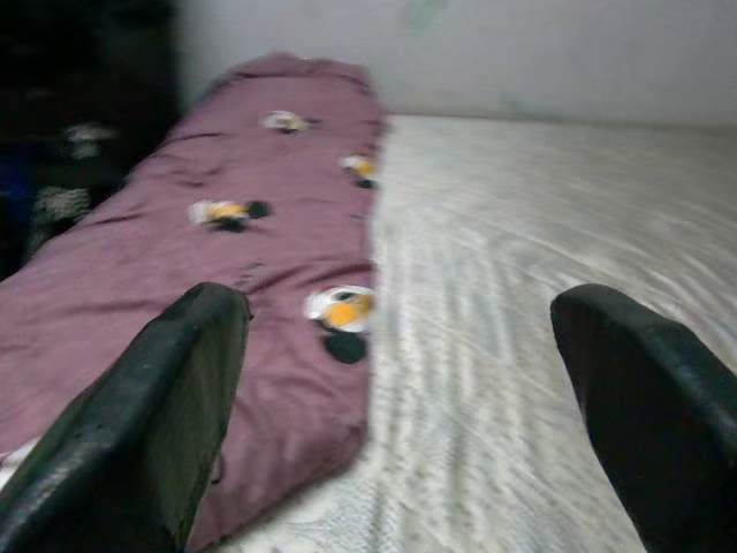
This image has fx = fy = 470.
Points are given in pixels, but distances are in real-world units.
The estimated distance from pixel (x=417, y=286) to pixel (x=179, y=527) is 23.7 inches.
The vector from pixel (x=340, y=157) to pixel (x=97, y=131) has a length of 25.0 inches.
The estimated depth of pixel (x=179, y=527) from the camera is 2.8 inches.
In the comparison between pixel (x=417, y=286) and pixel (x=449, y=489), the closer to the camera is pixel (x=449, y=489).
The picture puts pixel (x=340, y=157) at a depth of 38.5 inches.
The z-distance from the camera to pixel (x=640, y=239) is 31.6 inches.
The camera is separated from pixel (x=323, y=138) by 42.7 inches.
